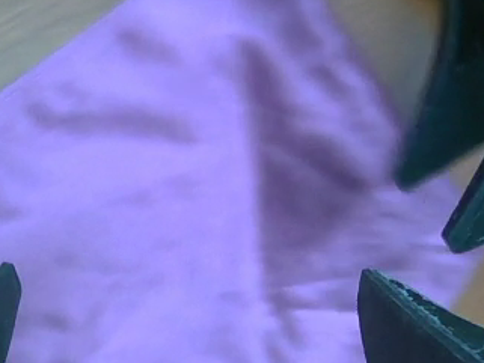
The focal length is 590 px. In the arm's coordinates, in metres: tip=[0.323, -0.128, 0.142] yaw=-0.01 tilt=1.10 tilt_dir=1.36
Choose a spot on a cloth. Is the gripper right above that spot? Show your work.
Cloth: at (180, 183)
Spot straight below the gripper: (91, 296)
Gap right in the image ≈ 0.041 m
Gap up in the image ≈ 0.056 m
Image right, in the arm's axes = (cos(yaw), sin(yaw)) = (cos(-0.01), sin(-0.01)) = (1.000, -0.010)
Image up, in the arm's axes = (-sin(yaw), cos(yaw)) = (0.010, 1.000)
Move = gap right × image right + gap up × image up = 0.041 × (1.000, -0.010) + 0.056 × (0.010, 1.000) = (0.042, 0.056) m
Target = tip + move = (0.323, -0.128) + (0.042, 0.056) = (0.365, -0.072) m
Length of the move = √(0.042² + 0.056²) = 0.070 m
Lined up (within 0.02 m)? 0.070 ≥ 0.02, so no
